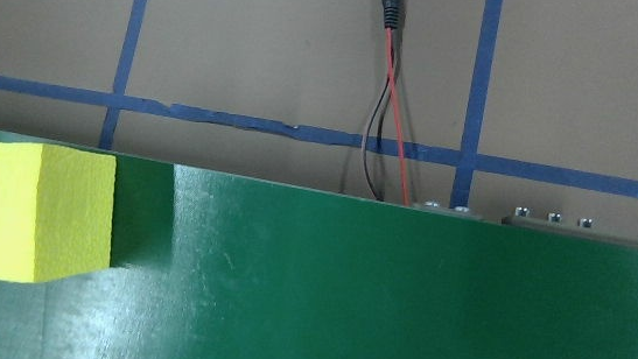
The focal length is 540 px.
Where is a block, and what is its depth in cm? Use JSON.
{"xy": [19, 212], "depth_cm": 23.8}
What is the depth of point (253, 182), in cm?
27.9
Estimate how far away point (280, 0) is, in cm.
36.5
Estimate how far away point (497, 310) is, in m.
0.25
